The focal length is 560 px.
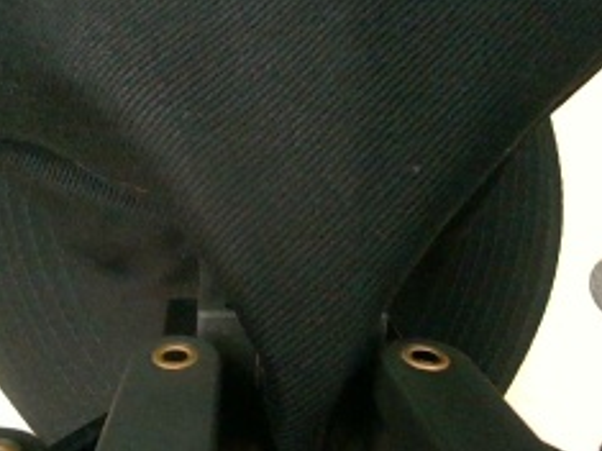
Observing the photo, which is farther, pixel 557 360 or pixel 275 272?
pixel 557 360

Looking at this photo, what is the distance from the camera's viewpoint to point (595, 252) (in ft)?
1.495

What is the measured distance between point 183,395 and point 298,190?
0.106 feet

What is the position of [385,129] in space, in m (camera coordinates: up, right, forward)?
(0.013, 0.011, 0.081)

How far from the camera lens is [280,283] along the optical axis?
0.262 feet

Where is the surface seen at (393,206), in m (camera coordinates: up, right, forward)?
(0.003, 0.013, 0.082)

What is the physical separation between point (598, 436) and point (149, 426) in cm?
43.8

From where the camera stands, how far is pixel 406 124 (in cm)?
8.2

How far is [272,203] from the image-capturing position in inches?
3.16

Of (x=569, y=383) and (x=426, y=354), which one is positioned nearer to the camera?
(x=426, y=354)

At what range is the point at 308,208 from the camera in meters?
0.080

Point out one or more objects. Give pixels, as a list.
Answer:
- black fabric [285,131]

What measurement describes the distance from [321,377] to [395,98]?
0.041 m

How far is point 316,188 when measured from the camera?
8.0 cm

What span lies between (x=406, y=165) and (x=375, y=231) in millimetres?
10

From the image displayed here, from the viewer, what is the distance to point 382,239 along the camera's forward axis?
0.081 m

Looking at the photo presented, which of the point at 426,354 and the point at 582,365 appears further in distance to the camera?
the point at 582,365

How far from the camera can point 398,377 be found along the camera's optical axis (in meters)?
0.074
